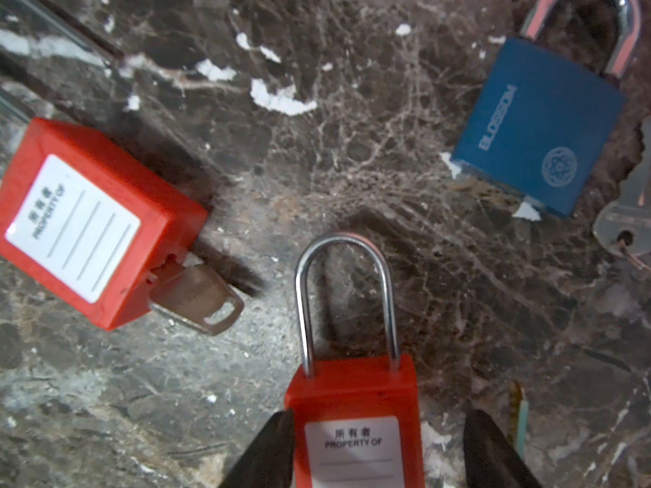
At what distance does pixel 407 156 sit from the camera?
10.5cm

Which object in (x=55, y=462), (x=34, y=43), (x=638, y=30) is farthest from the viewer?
(x=55, y=462)

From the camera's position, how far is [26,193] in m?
0.106

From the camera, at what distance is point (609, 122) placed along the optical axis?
8.1 centimetres

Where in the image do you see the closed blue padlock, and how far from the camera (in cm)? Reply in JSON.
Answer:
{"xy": [540, 130], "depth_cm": 8.4}

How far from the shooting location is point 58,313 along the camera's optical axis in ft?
0.443

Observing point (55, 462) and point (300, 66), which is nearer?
point (300, 66)

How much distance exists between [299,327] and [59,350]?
0.293ft

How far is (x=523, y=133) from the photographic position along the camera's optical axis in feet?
0.279

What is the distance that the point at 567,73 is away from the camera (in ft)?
0.264

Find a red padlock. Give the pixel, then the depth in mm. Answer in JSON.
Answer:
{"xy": [356, 461], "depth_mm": 101}

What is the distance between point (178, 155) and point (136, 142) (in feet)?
0.047

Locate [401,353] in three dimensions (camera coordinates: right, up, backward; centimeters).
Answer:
(2.6, -3.5, -11.4)

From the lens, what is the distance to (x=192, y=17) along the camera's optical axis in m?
0.112

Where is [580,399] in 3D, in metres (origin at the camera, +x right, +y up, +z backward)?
(0.087, -0.050, -0.106)

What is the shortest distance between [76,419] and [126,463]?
23 millimetres

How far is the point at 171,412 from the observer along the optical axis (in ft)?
0.437

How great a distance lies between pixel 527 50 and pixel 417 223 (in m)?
0.055

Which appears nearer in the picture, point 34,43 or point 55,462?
point 34,43
